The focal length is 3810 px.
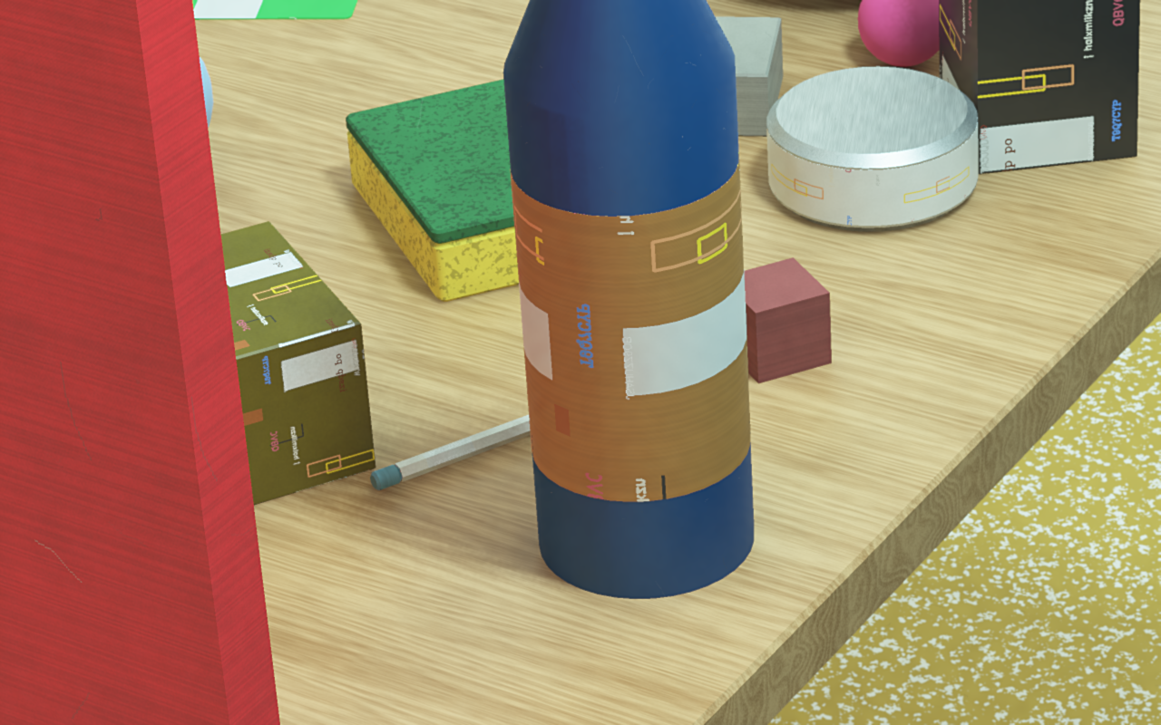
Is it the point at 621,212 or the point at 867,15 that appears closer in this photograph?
the point at 621,212

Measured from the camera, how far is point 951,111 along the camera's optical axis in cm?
153.0

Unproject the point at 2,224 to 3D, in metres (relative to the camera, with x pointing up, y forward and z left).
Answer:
(0.034, 0.944, 0.143)

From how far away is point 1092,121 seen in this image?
1.550 m

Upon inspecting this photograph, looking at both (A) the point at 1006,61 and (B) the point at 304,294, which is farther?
(A) the point at 1006,61

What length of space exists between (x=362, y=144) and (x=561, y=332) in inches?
12.02

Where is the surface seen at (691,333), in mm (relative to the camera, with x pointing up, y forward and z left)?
(10, 1259, -37)

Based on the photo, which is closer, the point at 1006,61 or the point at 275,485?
the point at 275,485

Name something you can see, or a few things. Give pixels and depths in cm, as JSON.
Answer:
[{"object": "sponge", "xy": [442, 185], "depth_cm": 150.6}, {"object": "block", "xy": [785, 321], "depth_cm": 141.7}]

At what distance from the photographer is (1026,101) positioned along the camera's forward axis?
1541 millimetres

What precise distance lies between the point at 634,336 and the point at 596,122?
80mm

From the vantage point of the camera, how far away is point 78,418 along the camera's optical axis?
963 millimetres

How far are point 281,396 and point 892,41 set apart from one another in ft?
1.273

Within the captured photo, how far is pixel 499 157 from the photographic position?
1.524 metres

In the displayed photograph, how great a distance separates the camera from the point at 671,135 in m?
1.220

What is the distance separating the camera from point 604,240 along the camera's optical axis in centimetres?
123.6

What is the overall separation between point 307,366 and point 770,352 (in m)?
0.181

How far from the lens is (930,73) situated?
5.372 feet
